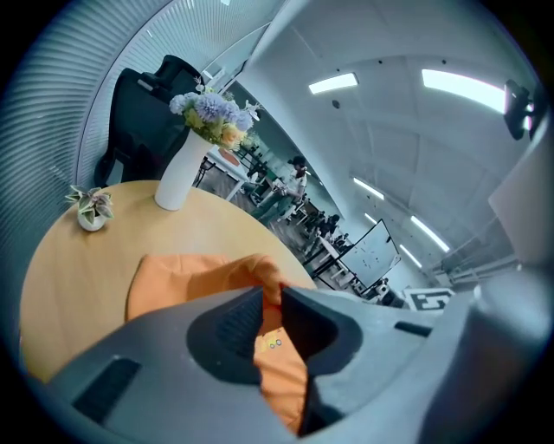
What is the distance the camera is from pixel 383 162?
9.362 feet

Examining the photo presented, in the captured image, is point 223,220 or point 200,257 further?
point 223,220

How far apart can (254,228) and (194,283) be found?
1.622ft

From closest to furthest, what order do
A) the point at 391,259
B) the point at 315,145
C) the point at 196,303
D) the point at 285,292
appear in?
the point at 196,303
the point at 285,292
the point at 391,259
the point at 315,145

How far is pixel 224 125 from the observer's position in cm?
22.7

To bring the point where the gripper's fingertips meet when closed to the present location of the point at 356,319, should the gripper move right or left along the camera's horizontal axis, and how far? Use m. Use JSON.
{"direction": "right", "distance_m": 0.033}

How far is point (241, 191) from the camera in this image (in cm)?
348.2

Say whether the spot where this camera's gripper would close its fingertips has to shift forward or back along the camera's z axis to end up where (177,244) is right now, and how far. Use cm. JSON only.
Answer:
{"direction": "forward", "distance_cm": 18.0}

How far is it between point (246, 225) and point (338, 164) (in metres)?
4.63

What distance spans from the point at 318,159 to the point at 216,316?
464.7 centimetres

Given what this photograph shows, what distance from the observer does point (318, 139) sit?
351.7 cm

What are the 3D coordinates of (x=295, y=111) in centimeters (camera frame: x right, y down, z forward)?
(57.7, -303.7, 291.5)

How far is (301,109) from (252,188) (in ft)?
8.68

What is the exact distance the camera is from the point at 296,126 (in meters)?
3.20

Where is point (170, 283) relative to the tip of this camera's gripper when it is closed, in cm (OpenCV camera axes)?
(-22.0, 7.1, 9.9)

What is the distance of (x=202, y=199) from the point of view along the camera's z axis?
51.7 cm

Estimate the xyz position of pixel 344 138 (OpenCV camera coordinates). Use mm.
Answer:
(2218, -2646, 3399)

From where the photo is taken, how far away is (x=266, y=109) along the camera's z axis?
9.010ft

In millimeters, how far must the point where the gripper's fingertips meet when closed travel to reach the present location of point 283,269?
517

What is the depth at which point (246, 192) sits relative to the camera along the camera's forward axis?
3.60 meters

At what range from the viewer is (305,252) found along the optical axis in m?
3.73

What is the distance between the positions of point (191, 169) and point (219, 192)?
231.9cm

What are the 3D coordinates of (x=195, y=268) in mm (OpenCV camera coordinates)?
(-194, 113, 280)

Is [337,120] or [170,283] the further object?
[337,120]

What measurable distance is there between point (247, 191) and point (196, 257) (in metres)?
3.48

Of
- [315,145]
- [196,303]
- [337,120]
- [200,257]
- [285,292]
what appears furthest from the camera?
[315,145]

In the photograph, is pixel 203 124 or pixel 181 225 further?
pixel 181 225
